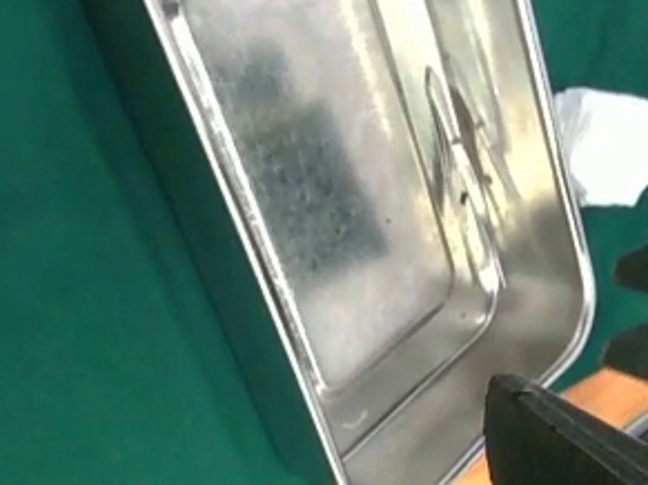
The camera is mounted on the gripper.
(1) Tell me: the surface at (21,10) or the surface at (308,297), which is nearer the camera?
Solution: surface at (21,10)
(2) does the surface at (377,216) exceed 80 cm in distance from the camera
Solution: no
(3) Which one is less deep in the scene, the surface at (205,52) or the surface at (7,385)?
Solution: surface at (7,385)
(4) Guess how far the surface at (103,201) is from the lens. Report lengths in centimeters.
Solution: 27.0
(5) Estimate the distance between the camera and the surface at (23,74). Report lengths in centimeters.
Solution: 24.8
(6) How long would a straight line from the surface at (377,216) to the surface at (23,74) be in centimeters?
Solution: 15.8
